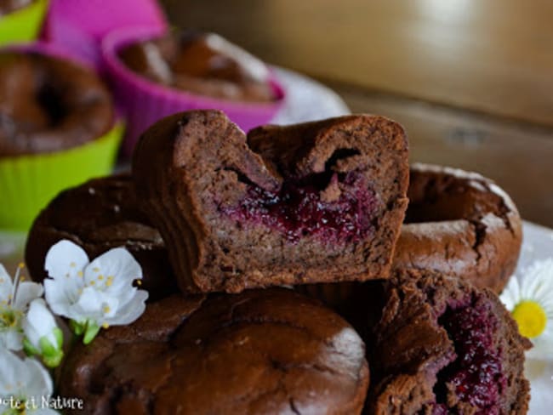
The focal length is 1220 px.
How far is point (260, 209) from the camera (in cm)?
29.6
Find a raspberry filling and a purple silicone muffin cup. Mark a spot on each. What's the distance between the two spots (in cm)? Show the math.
Raspberry filling: at (312, 207), depth ≈ 29.6 cm
Purple silicone muffin cup: at (165, 98), depth ≈ 46.9 cm
Gap across the image ≈ 6.6 cm
Depth gap = 46.9 − 29.6 = 17.3 cm
Straight-line distance = √(gap across the image² + depth gap²) = √(6.6² + 17.3²) = 18.5 cm
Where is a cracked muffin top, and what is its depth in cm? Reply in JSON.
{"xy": [459, 226], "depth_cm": 32.6}
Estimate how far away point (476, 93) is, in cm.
59.3
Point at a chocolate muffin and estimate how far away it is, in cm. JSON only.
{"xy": [273, 200], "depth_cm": 29.9}
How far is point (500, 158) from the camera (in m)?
0.52
